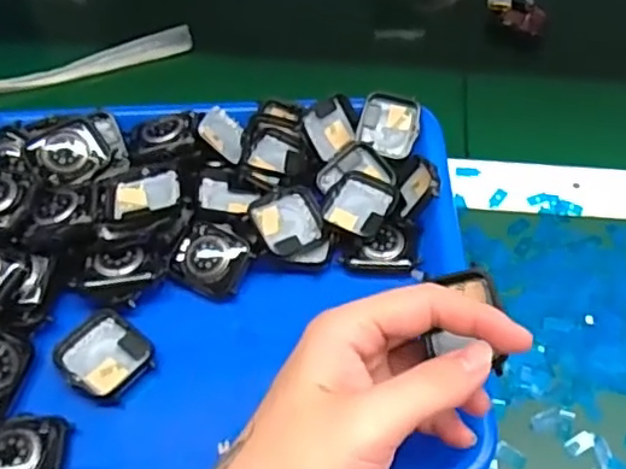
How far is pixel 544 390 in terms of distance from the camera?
362 millimetres

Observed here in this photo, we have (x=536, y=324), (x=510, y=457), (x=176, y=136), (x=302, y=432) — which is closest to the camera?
(x=302, y=432)

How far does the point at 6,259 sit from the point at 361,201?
19.2 centimetres

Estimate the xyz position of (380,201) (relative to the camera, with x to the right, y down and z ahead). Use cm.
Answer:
(4.1, -2.0, 41.6)

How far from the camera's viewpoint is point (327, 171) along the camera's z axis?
427 mm

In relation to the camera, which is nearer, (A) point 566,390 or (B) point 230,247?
(A) point 566,390

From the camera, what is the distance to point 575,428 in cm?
35.0

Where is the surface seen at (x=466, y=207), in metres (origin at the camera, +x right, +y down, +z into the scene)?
(0.097, -0.017, 0.431)

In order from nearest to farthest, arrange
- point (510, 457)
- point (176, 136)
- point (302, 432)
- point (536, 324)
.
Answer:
point (302, 432) < point (510, 457) < point (536, 324) < point (176, 136)

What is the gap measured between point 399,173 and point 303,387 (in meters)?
0.199

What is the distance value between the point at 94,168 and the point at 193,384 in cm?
13.8

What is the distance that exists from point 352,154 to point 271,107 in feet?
0.196

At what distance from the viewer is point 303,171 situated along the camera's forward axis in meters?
0.424

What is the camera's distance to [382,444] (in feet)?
0.818

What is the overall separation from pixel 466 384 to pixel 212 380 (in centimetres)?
16.9

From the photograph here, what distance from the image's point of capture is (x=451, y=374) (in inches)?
10.43

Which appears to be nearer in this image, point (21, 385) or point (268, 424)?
point (268, 424)

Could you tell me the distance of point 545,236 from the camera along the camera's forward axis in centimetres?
41.5

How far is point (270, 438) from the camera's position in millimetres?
259

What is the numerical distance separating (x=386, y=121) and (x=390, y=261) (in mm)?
97

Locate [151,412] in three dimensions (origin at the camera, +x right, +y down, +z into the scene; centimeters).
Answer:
(-8.0, 9.0, 38.0)

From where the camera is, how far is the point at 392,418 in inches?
9.85

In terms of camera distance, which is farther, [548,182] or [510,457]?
[548,182]
